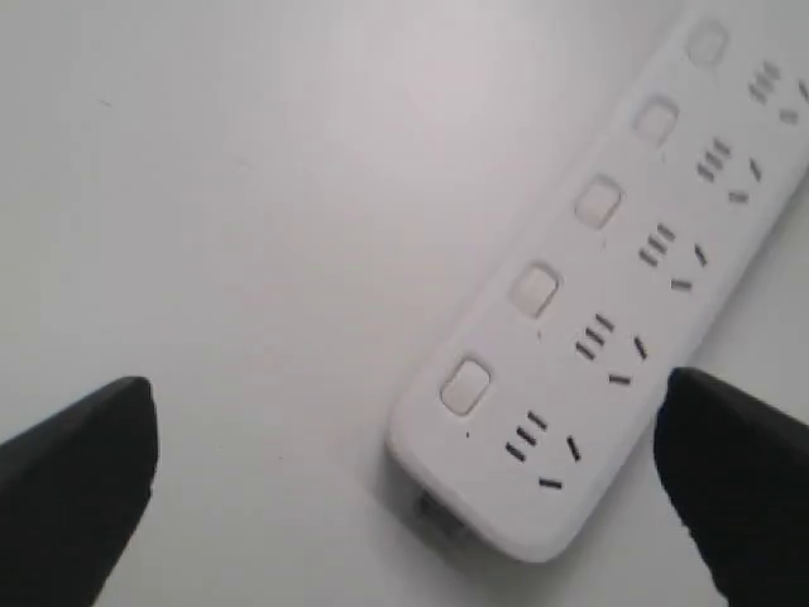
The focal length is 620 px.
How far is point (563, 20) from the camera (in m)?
0.283
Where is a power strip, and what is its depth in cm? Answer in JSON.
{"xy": [518, 423], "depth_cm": 20.7}
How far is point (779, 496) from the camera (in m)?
0.087
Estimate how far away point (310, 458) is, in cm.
22.9
